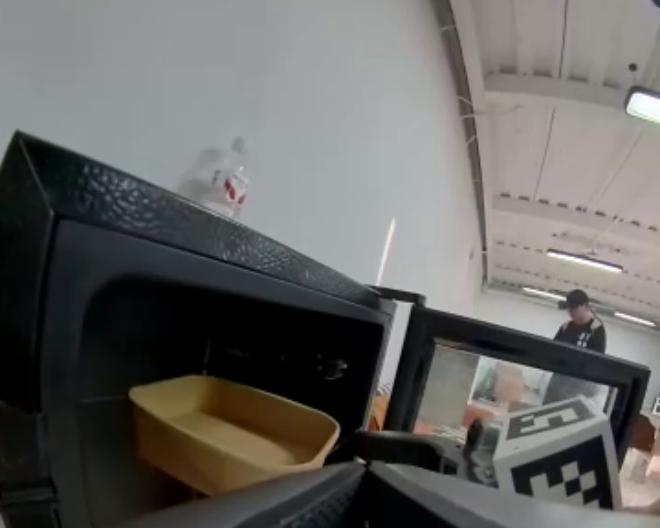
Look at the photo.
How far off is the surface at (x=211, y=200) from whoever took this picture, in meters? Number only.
0.461
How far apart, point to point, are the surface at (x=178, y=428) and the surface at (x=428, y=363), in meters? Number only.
0.292
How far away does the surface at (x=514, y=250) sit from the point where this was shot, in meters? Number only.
4.138
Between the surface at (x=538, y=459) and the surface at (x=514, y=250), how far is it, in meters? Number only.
5.038
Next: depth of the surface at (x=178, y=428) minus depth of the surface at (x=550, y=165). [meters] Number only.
-2.145
